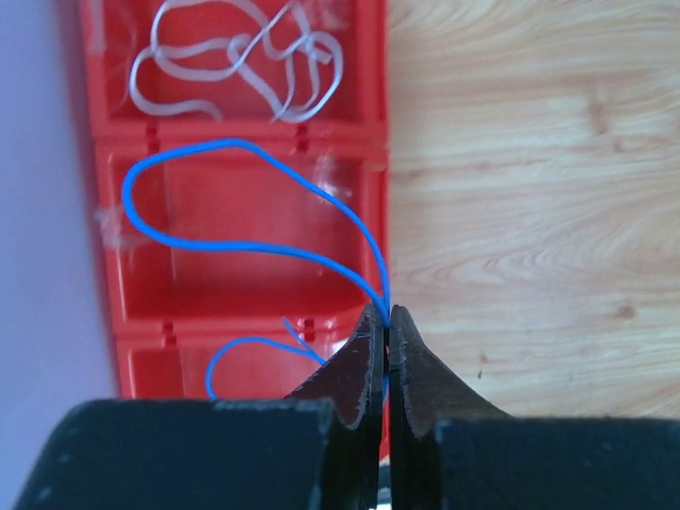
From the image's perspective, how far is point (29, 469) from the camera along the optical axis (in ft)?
0.783

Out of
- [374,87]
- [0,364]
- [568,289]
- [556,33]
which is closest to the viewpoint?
[0,364]

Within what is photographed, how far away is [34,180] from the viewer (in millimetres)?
261

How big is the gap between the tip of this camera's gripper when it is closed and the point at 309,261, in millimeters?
228

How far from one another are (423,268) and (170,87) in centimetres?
23.4

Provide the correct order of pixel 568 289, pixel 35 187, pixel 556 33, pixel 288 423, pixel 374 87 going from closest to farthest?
pixel 288 423
pixel 35 187
pixel 374 87
pixel 556 33
pixel 568 289

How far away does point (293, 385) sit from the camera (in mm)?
390

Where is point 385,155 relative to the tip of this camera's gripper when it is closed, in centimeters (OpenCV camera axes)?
(1.7, -8.9, 17.5)

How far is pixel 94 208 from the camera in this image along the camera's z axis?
302mm

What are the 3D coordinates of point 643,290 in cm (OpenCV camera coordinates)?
(26.3, 3.1, 37.0)

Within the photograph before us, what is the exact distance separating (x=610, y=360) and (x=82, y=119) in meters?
0.445

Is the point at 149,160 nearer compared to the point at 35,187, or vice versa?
the point at 35,187

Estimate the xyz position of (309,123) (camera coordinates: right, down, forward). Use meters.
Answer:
(-0.017, -0.079, 0.282)

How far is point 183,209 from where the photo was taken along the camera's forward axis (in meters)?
0.369

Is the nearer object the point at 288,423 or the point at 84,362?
the point at 288,423

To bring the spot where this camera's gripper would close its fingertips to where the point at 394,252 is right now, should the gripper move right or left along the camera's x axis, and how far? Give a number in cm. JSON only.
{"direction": "right", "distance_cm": 3.0}

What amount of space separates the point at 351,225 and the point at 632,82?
25.5cm

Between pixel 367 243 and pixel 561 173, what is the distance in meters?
0.171

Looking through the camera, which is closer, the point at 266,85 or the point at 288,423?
the point at 288,423

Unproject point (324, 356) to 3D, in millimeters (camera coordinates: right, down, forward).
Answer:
(-9, 67, 306)

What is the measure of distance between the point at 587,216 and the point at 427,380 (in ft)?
1.122

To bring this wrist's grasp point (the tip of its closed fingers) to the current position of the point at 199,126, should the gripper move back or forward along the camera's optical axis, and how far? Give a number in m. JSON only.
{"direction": "forward", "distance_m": 0.136}

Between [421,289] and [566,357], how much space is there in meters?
0.145

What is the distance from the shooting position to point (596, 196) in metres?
0.360

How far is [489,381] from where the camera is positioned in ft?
1.270

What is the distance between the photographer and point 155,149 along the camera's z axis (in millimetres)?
289

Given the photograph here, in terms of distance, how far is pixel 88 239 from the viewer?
0.302 meters
